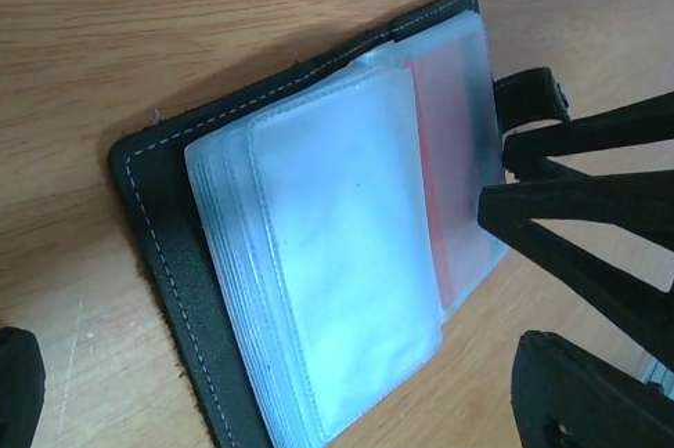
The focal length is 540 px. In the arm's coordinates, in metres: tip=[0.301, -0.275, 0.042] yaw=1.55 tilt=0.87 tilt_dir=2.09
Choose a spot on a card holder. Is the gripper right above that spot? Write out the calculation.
Card holder: pixel (146, 162)
Spot straight below the gripper: (176, 320)
Offset right in the picture ~ -0.008 m
Offset up in the picture ~ 0.035 m
Picture right, in the arm's axes = (cos(yaw), sin(yaw)) = (cos(1.55), sin(1.55)) = (0.021, 1.000)
Picture up, in the arm's axes = (-sin(yaw), cos(yaw)) = (-1.000, 0.021)
Move = offset right * picture right + offset up * picture up = -0.008 * (0.021, 1.000) + 0.035 * (-1.000, 0.021) = (-0.035, -0.007) m
New position = tip + move = (0.301, -0.275) + (-0.035, -0.007) = (0.266, -0.282) m
Length of the move = sqrt((-0.035)**2 + (-0.007)**2) = 0.036 m
Lined up (within 0.02 m)? 0.036 >= 0.02, so no
